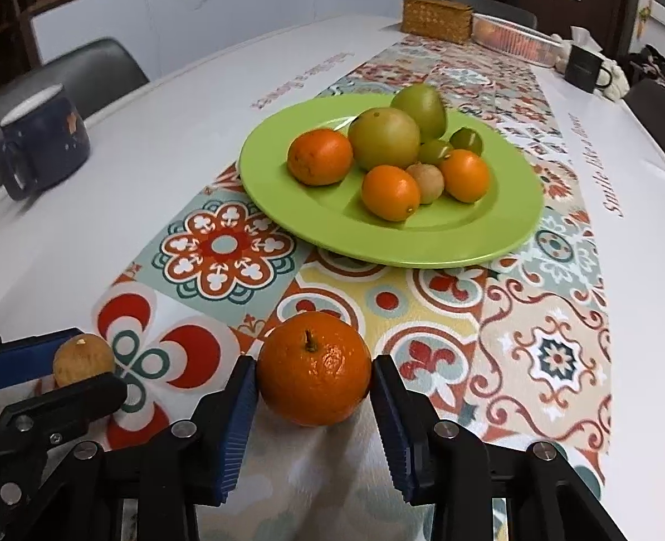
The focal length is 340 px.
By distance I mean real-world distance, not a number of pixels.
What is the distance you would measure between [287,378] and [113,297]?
0.132 meters

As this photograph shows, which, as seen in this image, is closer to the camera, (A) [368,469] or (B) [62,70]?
(A) [368,469]

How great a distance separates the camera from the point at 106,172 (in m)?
0.258

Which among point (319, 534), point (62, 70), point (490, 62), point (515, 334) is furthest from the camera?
point (490, 62)

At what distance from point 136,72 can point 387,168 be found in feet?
1.663

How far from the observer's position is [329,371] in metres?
0.099

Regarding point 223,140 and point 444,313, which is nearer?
point 444,313

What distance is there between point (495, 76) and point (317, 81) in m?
0.327

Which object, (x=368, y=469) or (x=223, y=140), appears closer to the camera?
(x=368, y=469)

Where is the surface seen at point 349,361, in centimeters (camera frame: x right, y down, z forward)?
(0.5, 2.8, 10.3)

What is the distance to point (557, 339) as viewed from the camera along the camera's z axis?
0.158 meters

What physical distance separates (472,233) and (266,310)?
0.401ft

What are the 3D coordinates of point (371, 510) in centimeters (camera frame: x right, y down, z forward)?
(1.6, 9.2, 10.8)

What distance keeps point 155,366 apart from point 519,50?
0.907 m

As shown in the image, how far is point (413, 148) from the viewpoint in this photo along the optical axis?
0.205 meters

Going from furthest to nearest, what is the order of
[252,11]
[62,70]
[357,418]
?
[252,11], [62,70], [357,418]

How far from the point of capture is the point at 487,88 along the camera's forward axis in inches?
16.32

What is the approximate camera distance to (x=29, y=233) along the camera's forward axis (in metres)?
0.206

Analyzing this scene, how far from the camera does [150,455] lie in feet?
0.204

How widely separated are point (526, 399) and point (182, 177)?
0.272 metres

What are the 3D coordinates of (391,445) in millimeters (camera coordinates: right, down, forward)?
(16, 47, 83)

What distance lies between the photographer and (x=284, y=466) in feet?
0.392

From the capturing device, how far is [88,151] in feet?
0.906
